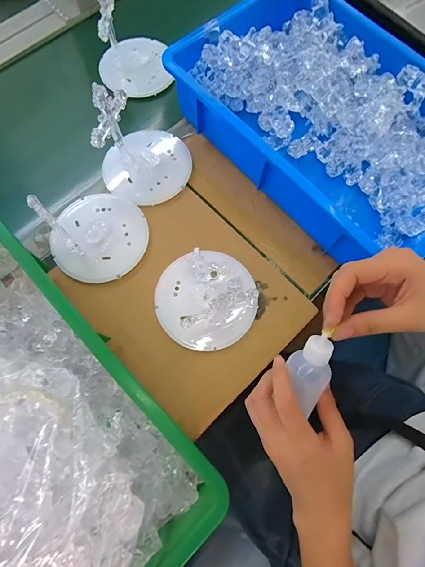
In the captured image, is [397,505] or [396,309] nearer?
[396,309]

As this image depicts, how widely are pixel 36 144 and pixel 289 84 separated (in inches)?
31.01

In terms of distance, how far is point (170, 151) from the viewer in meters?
0.469

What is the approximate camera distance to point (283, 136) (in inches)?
18.17

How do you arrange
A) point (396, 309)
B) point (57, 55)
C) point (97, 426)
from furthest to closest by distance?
1. point (57, 55)
2. point (97, 426)
3. point (396, 309)

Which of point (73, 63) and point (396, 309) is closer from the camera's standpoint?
point (396, 309)

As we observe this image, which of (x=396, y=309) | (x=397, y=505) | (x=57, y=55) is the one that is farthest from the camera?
(x=57, y=55)

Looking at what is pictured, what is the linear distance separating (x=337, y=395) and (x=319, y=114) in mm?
421

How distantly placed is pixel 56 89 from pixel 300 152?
762 mm

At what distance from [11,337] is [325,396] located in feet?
1.169

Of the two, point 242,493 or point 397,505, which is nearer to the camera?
point 397,505

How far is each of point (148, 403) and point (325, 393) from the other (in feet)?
0.524

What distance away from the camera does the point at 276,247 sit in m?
0.436

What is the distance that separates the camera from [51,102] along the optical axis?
0.871 meters

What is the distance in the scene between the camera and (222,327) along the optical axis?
0.395m

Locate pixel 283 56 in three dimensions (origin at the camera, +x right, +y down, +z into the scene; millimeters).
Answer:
(105, -335, 459)

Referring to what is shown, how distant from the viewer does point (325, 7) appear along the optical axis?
446 millimetres

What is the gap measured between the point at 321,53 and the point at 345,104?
80 millimetres

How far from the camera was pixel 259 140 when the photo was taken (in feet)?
1.242

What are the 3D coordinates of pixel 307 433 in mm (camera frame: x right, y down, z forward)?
(72, 114, 235)

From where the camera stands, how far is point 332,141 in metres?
0.448

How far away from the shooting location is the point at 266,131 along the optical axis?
0.479m

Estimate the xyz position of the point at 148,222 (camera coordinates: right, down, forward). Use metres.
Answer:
(-0.089, -0.086, 0.437)
